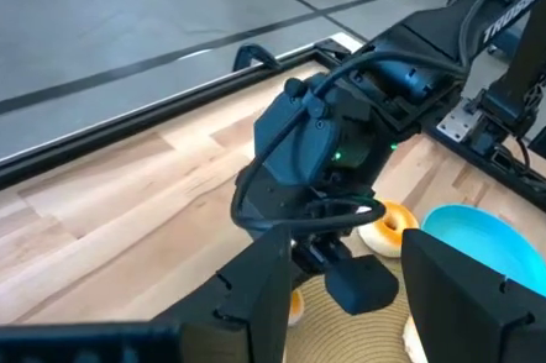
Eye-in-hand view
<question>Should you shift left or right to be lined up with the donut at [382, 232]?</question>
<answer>right</answer>
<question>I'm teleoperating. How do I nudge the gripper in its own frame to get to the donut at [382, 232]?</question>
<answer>7.1 cm right, then 18.2 cm down, then 34.6 cm forward</answer>
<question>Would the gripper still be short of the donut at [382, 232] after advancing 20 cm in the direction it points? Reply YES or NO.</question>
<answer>YES</answer>
